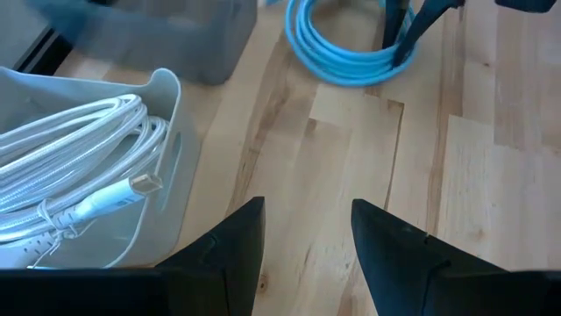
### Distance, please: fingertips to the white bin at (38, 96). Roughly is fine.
29 cm.

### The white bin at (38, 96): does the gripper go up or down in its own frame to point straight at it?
Up.

